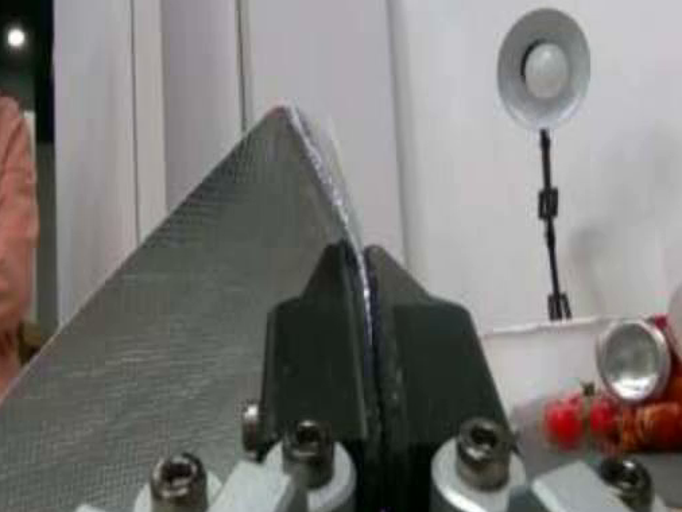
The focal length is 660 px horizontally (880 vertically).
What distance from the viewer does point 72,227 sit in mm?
1463

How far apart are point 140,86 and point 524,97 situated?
0.742m

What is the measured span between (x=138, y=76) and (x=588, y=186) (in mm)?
869

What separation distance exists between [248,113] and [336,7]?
0.333 metres

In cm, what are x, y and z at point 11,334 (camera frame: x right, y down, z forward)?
(-54.9, 9.9, 106.5)

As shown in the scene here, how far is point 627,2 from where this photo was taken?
45.22 inches

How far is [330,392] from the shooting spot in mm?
105

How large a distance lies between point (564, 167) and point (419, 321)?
1227mm

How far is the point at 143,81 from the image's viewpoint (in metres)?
1.293

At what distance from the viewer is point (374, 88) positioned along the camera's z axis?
5.609 feet

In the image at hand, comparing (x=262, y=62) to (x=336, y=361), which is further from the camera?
(x=262, y=62)

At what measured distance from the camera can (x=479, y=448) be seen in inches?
3.63

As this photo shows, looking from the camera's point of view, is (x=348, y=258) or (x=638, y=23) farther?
(x=638, y=23)

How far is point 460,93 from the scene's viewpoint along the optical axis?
1.547 m

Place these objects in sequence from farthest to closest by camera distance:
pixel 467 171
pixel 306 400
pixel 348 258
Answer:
1. pixel 467 171
2. pixel 348 258
3. pixel 306 400

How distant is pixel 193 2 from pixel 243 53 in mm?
156

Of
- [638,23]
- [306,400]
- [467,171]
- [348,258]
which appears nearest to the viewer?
[306,400]

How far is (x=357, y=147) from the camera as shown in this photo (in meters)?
1.661

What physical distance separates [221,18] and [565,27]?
2.895 ft

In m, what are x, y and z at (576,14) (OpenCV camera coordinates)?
(0.432, -0.334, 1.244)

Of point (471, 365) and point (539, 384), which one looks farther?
point (539, 384)

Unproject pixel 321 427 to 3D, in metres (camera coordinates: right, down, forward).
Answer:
(-0.003, 0.018, 0.093)

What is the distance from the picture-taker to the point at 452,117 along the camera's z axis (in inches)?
61.80
